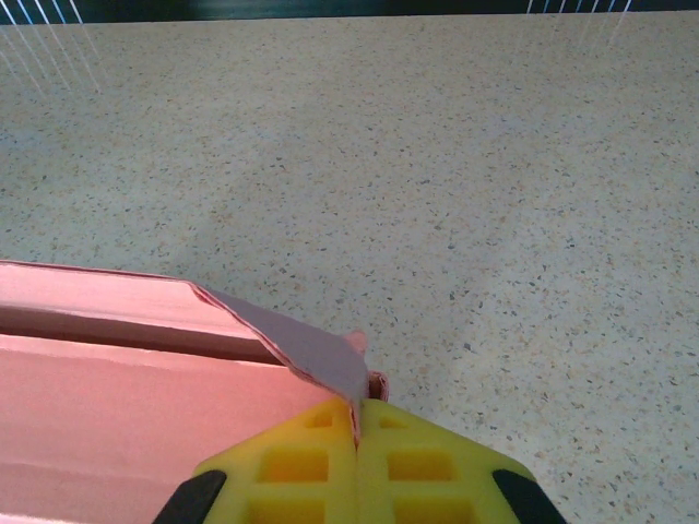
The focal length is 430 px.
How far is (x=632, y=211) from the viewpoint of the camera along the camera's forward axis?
0.924ft

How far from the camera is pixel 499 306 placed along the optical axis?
23.6cm

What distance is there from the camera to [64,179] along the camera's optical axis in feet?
1.007

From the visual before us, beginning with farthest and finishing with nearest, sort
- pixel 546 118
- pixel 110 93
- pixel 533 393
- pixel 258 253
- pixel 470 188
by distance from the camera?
1. pixel 110 93
2. pixel 546 118
3. pixel 470 188
4. pixel 258 253
5. pixel 533 393

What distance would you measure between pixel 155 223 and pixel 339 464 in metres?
0.254

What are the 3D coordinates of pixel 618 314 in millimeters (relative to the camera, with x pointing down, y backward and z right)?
(27, -232, 146)

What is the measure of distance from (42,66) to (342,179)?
13.54 inches

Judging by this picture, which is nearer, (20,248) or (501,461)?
(501,461)

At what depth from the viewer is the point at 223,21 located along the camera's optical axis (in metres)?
0.471

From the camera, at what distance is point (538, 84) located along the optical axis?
382 mm

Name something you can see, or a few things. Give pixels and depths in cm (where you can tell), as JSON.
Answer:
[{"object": "paper box", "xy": [121, 382]}, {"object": "speckled counter", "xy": [492, 197], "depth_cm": 29.0}]

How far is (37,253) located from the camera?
262 millimetres

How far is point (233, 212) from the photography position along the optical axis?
284mm

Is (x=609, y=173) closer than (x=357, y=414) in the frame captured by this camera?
No

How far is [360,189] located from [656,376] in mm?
200

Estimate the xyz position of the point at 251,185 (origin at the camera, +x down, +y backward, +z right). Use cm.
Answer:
(-5.7, -30.1, -7.0)

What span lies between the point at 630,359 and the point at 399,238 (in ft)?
0.458

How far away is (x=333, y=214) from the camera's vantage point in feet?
0.923
